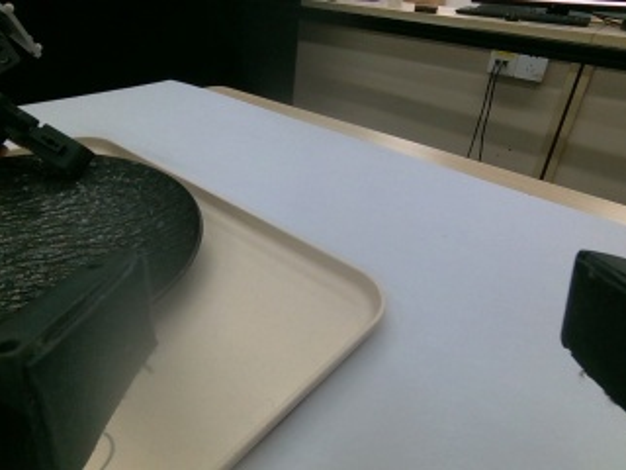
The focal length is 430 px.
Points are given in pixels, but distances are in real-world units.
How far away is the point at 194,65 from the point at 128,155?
73.1 centimetres

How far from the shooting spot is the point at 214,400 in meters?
0.20

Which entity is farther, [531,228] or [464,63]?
[464,63]

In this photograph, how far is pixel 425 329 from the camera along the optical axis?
0.25m

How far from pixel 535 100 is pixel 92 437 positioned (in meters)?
1.59

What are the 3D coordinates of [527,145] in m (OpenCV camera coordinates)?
(0.739, -0.307, 1.452)

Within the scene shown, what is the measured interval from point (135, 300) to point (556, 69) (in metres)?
1.56

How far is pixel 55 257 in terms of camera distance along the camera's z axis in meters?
0.27

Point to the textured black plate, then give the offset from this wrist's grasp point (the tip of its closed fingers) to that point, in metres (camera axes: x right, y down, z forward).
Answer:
(22, 235), offset (-0.202, -0.006, 0.170)

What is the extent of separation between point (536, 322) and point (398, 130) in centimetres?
153.6

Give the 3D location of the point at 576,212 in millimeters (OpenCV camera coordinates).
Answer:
(243, -21, 388)

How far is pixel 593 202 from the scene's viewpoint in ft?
1.51

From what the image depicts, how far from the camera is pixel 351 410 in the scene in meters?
0.20

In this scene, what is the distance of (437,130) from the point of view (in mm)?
1603

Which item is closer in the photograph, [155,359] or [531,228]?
[155,359]

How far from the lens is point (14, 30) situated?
34.0 centimetres

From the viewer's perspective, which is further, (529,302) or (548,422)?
(529,302)

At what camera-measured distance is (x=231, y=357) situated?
8.91 inches
